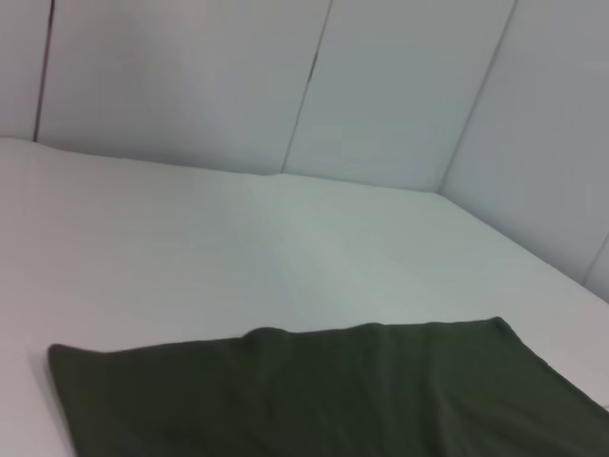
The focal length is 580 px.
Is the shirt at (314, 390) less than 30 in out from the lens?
yes
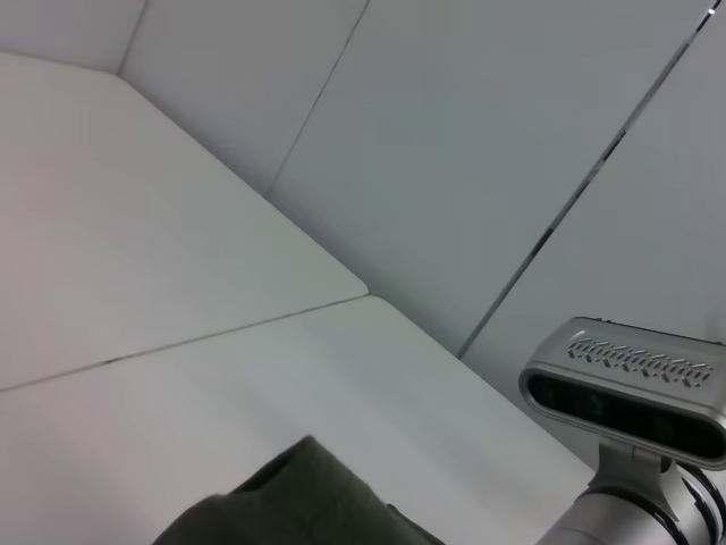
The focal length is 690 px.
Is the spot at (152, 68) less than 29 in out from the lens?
no
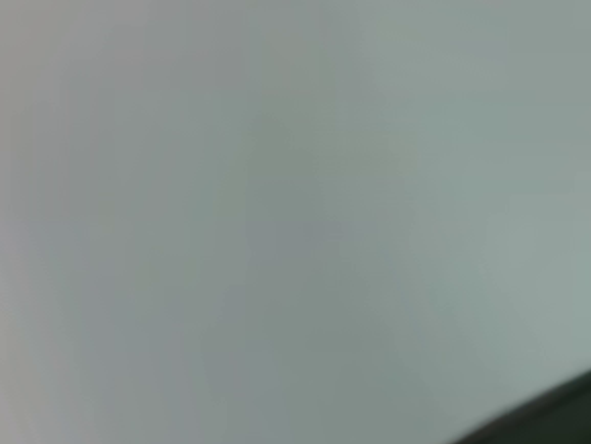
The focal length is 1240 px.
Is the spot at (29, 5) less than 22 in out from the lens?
yes
